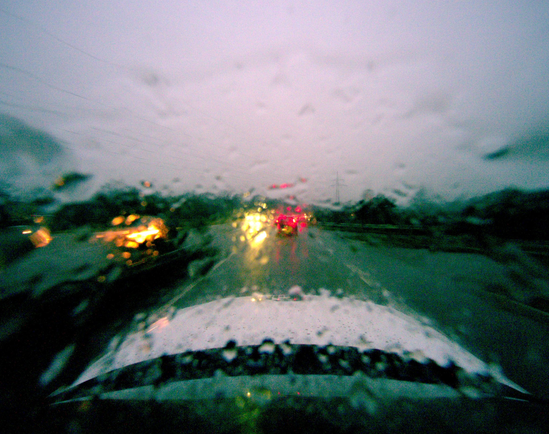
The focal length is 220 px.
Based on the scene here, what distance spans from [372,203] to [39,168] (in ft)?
67.7

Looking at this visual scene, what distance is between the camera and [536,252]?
8632 mm

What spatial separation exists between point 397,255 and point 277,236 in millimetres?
7268

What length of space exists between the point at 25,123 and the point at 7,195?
904mm

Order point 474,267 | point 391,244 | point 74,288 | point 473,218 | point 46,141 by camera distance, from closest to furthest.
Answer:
point 46,141, point 74,288, point 474,267, point 391,244, point 473,218

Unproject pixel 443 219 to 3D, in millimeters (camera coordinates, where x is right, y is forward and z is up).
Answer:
(16278, 20235, -206)

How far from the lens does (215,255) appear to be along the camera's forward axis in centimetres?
769

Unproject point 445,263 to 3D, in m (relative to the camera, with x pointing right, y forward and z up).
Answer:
(5.61, 6.94, -1.49)

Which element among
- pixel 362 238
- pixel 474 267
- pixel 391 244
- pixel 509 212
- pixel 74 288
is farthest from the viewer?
pixel 509 212

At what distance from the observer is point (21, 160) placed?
2757 millimetres

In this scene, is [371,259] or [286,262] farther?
[371,259]

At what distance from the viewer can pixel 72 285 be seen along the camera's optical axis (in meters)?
3.68

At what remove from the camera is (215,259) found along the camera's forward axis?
7.24 meters

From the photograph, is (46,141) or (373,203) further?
(373,203)

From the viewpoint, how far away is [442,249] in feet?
32.0

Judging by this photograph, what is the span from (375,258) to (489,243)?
24.2 ft

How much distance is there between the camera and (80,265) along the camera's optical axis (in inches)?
269

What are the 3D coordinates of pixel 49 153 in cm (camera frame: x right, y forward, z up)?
(-284, 280, 79)

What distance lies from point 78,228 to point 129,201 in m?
9.90

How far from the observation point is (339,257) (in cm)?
748

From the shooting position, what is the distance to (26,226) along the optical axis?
2736 millimetres

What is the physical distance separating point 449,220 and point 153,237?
24427 millimetres

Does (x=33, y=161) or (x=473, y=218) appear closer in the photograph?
(x=33, y=161)
